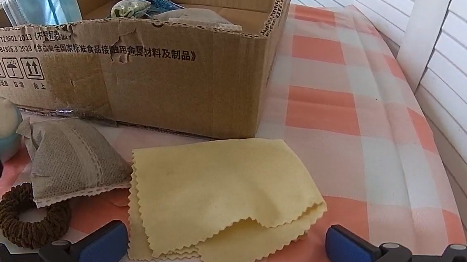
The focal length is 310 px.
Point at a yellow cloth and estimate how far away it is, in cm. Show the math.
Position in the image: (229, 200)
Edges: (130, 212), (325, 203)
Apparent span = sqrt((325 - 130)^2 + (212 - 203)^2) = 195 px
True span ≈ 10.0 cm
Distance from the camera = focal length * true span / apparent span = 310 * 10.0 / 195 = 15.9 cm
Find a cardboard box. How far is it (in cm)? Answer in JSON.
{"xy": [142, 72], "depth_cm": 17.0}
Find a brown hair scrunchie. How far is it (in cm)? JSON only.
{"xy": [24, 233], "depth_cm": 13.0}
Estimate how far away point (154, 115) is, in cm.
19.3
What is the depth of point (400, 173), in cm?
18.1
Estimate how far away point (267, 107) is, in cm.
22.7
